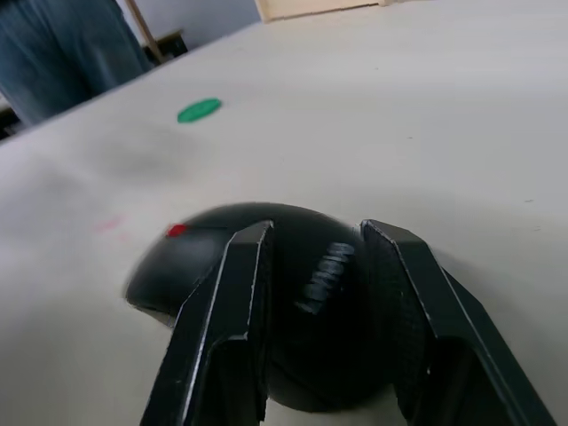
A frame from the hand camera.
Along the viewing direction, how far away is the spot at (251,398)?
6 cm
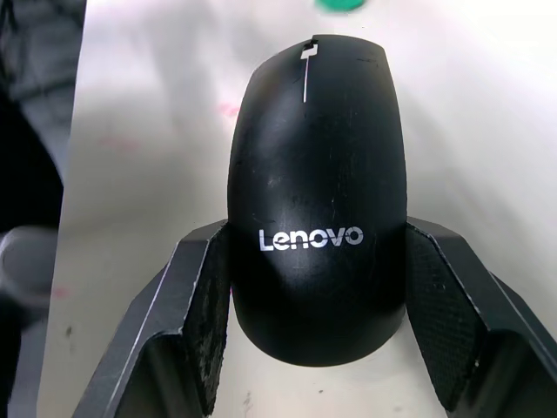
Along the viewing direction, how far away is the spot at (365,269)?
8 cm
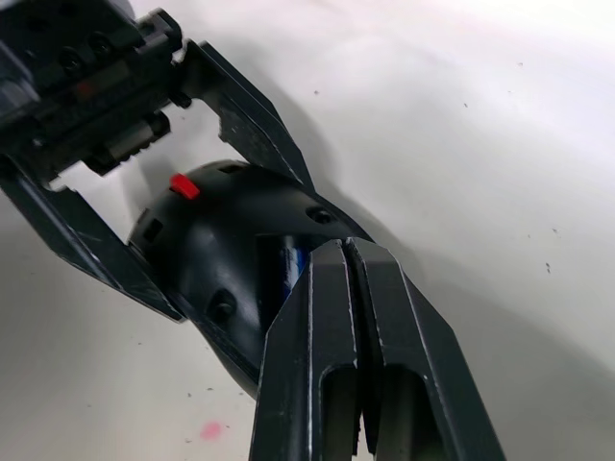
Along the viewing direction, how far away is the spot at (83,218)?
11 cm
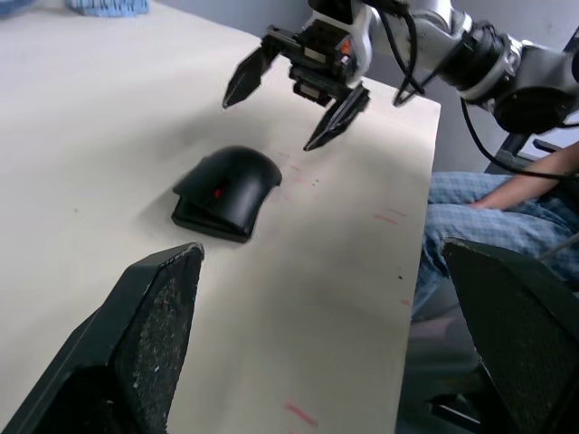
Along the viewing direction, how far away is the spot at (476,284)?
9 cm
